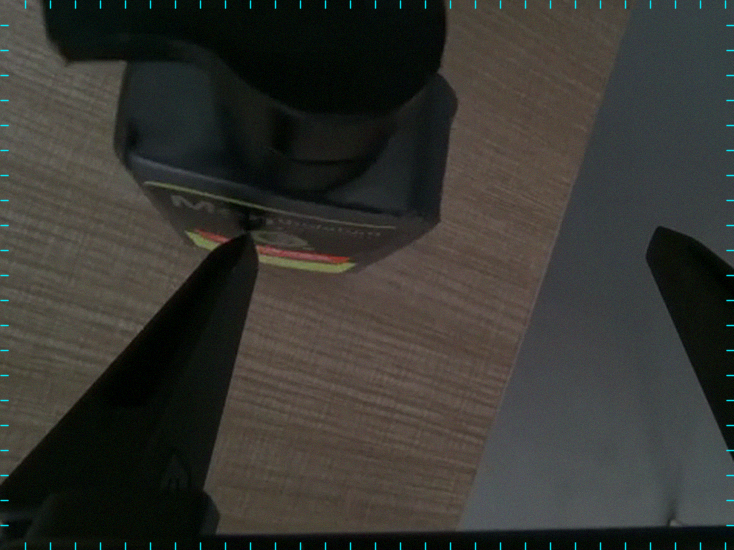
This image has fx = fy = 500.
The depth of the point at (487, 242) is 221 millimetres.
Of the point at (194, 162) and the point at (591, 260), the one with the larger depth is the point at (591, 260).
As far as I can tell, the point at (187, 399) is 85 millimetres from the camera.
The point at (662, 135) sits 1060 millimetres from the camera.
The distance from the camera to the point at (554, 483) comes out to 1049 millimetres.
